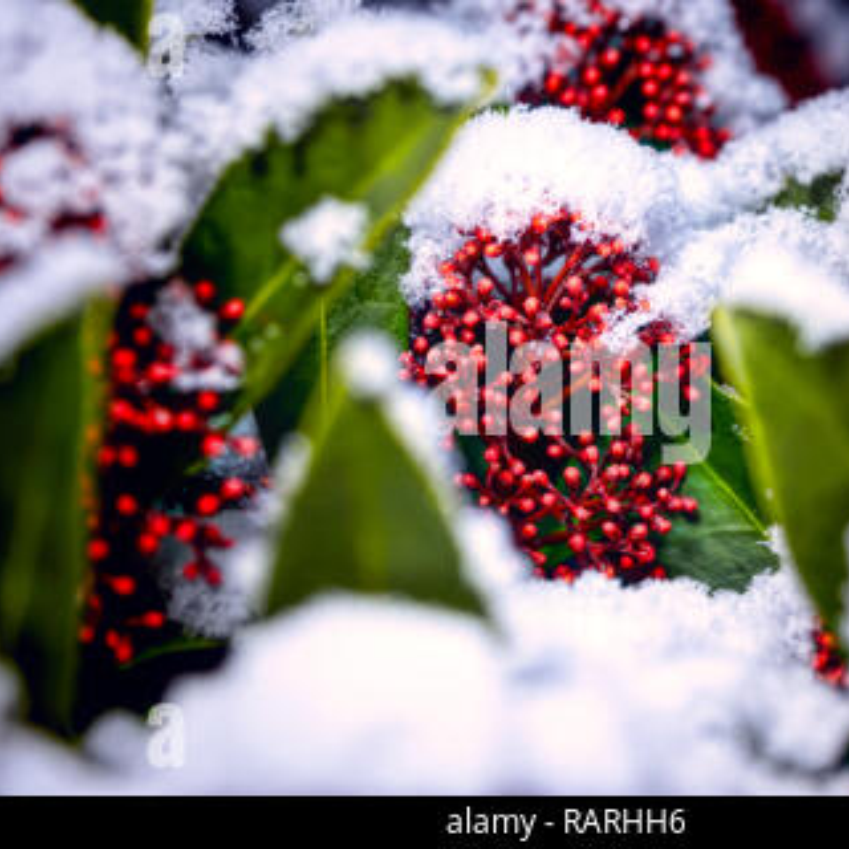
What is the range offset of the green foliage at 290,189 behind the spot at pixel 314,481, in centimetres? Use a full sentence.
The difference in camera distance, the green foliage at 290,189 minus the spot at pixel 314,481, is 2.9 centimetres.
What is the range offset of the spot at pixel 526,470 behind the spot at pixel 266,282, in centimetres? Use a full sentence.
The difference in camera distance, the spot at pixel 526,470 minus the spot at pixel 266,282, is 6.0 centimetres.
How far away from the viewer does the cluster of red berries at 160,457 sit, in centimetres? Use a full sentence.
The distance between the camera and the cluster of red berries at 160,457 comes out to 18.6 centimetres.
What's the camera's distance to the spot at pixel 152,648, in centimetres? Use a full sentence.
The z-distance from the camera to the spot at pixel 152,648 is 19.4 centimetres.
